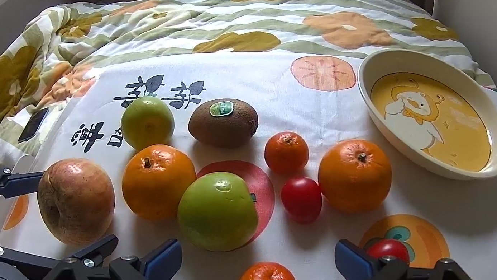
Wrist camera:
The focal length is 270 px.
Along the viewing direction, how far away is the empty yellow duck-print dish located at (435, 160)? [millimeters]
181 millimeters

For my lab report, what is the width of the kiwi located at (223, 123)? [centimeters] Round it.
4 centimeters

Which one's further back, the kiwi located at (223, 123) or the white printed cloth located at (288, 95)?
The white printed cloth

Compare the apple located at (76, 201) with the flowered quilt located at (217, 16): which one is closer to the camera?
The apple

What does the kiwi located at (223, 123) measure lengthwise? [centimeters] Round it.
6 centimeters

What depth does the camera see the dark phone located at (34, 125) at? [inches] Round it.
24 inches

